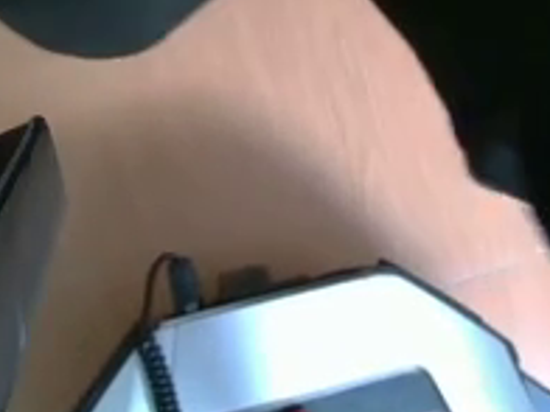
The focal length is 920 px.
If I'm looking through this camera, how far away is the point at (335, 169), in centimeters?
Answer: 114.5 centimeters
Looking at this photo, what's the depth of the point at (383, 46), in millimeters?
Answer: 1155 millimeters
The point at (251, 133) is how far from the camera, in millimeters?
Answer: 1125 millimeters
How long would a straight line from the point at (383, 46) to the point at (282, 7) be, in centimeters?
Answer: 13.6 centimeters
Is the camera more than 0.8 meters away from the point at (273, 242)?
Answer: yes
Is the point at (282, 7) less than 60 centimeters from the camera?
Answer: no
